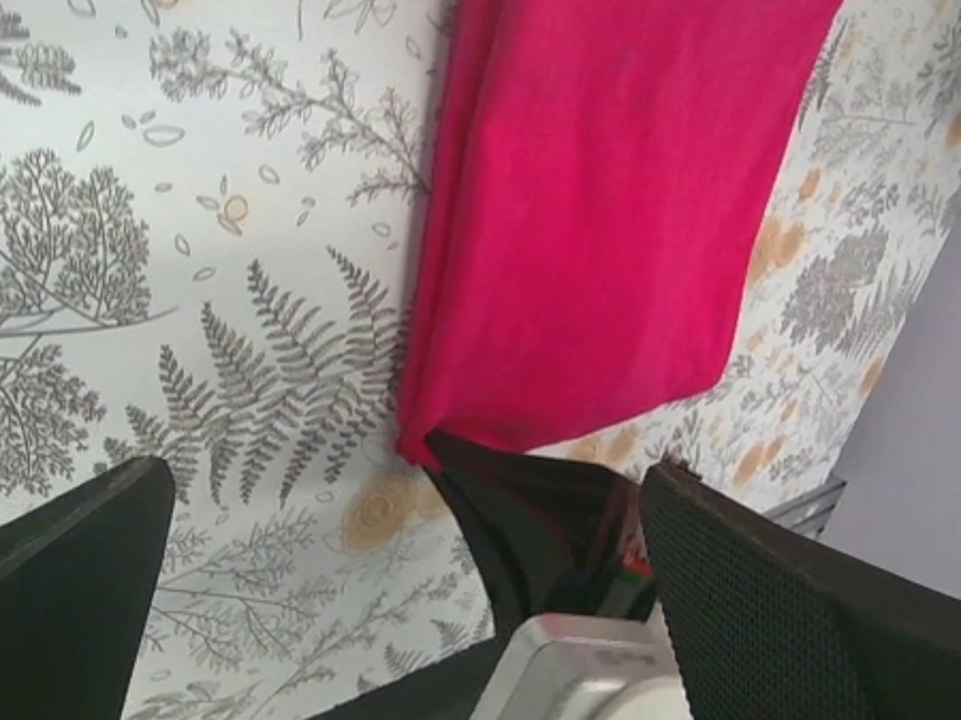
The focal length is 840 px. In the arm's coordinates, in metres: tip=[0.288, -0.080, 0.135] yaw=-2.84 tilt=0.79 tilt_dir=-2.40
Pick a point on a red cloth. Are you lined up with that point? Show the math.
Red cloth: at (639, 37)
Spot straight below the gripper: (101, 262)
Error right in the image ≈ 0.191 m
Error up in the image ≈ 0.038 m
Image right, in the arm's axes = (cos(yaw), sin(yaw)) = (cos(-2.84), sin(-2.84)) = (-0.955, -0.297)
Image up, in the arm's axes = (-sin(yaw), cos(yaw)) = (0.297, -0.955)
Move = error right * image right + error up * image up = 0.191 * (-0.955, -0.297) + 0.038 * (0.297, -0.955) = (-0.171, -0.093) m
Target = tip + move = (0.288, -0.080) + (-0.171, -0.093) = (0.117, -0.173) m
Distance to move = sqrt((-0.171)^2 + (-0.093)^2) = 0.195 m
Lined up (within 0.02 m)? 0.195 >= 0.02, so no
